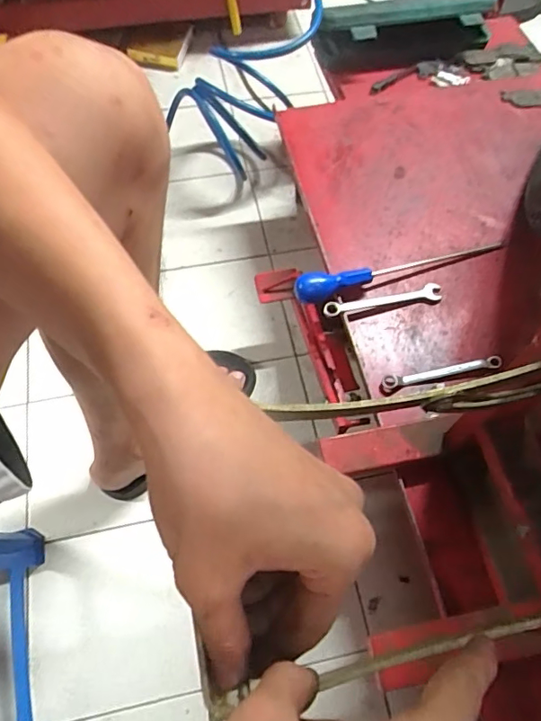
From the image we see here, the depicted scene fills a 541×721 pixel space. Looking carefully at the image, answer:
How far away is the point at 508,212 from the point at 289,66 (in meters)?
0.601

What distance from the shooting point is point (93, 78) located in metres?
0.277

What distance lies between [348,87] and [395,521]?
62.6 cm

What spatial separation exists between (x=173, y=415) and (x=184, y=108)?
0.929m

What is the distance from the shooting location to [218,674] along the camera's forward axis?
0.210 m

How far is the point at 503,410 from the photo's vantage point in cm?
42.3

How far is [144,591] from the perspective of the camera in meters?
0.617

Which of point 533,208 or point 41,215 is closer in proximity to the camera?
point 41,215

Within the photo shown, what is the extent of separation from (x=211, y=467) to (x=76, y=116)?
211 mm

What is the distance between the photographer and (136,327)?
18.3cm

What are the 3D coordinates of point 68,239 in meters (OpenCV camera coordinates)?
(-0.078, -0.047, 0.195)

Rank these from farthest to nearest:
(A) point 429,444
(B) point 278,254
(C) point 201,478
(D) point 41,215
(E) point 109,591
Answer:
(B) point 278,254, (E) point 109,591, (A) point 429,444, (D) point 41,215, (C) point 201,478

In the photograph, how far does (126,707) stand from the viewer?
0.573m

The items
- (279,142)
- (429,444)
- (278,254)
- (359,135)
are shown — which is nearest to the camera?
(429,444)

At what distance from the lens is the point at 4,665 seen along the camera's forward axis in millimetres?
590

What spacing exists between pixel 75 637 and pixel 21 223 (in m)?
0.576

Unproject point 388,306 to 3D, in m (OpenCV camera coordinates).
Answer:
(0.139, -0.064, 0.597)

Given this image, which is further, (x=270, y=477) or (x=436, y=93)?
(x=436, y=93)

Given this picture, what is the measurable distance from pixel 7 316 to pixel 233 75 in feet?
2.930

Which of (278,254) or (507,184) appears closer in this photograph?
(507,184)

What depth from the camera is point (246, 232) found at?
871mm

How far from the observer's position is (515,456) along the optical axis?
40.8 centimetres

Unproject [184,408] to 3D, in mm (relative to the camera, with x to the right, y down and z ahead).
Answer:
(-30, 17, 177)
